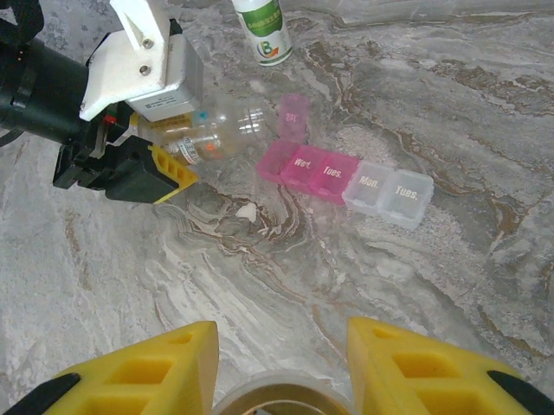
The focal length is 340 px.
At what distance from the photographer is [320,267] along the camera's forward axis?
0.25 meters

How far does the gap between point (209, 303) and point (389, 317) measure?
0.442ft

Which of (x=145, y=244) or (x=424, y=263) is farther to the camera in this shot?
(x=145, y=244)

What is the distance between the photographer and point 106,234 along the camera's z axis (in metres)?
0.34

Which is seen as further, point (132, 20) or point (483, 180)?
point (483, 180)

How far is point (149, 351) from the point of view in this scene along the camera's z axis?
72 millimetres

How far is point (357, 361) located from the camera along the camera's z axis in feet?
0.27

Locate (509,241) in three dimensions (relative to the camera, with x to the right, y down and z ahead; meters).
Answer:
(0.154, 0.023, 0.223)

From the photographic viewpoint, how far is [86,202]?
38.1cm

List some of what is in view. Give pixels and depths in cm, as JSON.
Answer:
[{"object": "weekday pill case", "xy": [346, 177], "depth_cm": 26.3}]

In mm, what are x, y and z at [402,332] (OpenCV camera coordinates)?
(30, 30, 80)

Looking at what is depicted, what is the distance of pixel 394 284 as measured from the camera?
230mm

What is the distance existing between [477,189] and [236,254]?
0.19m

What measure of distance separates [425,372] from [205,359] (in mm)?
49

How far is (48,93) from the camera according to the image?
20.3 cm

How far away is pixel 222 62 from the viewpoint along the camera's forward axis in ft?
1.50

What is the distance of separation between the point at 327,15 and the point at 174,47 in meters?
0.32
